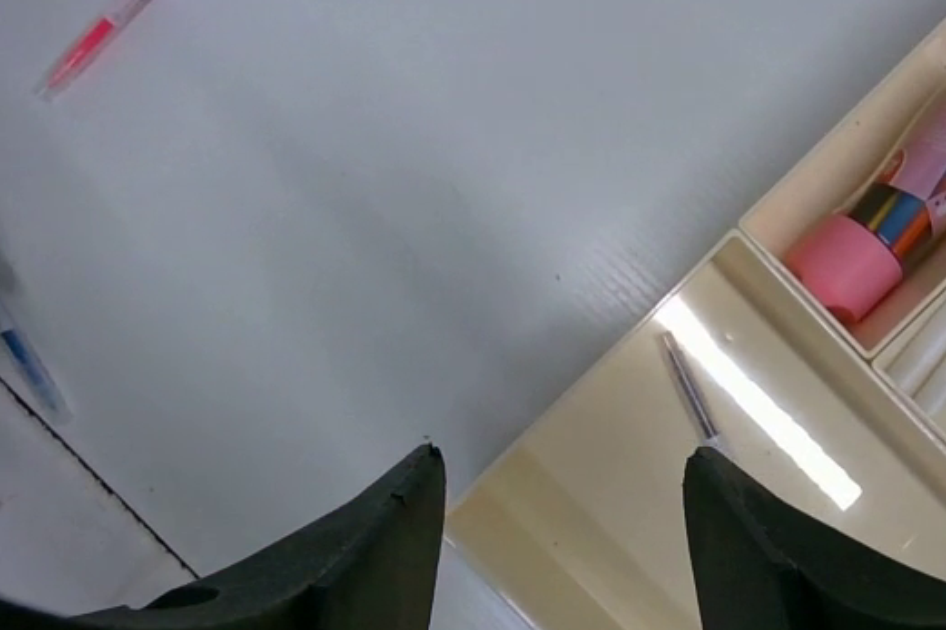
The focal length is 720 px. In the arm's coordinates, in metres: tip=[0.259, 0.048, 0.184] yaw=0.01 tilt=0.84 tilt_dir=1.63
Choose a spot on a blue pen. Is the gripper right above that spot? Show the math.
Blue pen: pixel (29, 365)
Spot straight below the gripper: (593, 400)
Offset right in the image ≈ -0.287 m
Offset up in the image ≈ 0.019 m
Image right, in the arm's axes = (cos(yaw), sin(yaw)) = (cos(0.01), sin(0.01)) = (1.000, 0.010)
Image up, in the arm's axes = (-sin(yaw), cos(yaw)) = (-0.010, 1.000)
Move = offset right * image right + offset up * image up = -0.287 * (1.000, 0.010) + 0.019 * (-0.010, 1.000) = (-0.287, 0.016) m
Goal = tip + move = (0.259, 0.048) + (-0.287, 0.016) = (-0.028, 0.064) m
Length of the move = sqrt((-0.287)^2 + 0.016^2) = 0.287 m
Lined up (within 0.02 m)? 0.287 >= 0.02, so no
